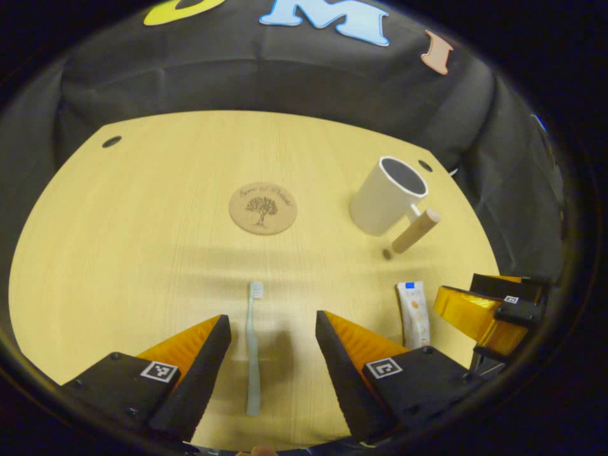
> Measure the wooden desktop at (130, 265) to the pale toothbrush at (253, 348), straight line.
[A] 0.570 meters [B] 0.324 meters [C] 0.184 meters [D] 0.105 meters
C
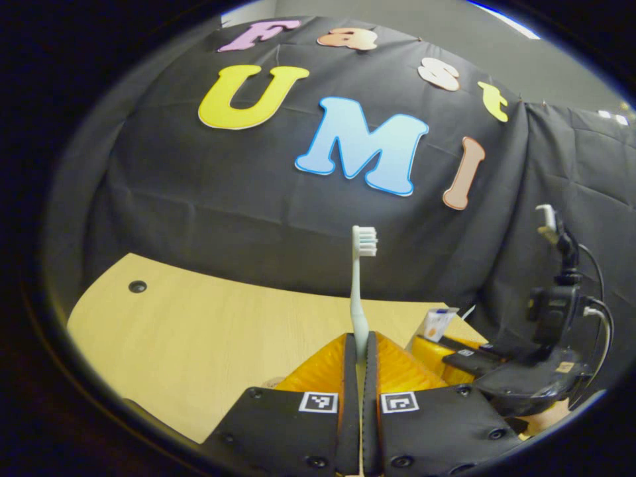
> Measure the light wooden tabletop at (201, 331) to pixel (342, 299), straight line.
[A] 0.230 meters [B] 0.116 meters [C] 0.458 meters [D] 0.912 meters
C
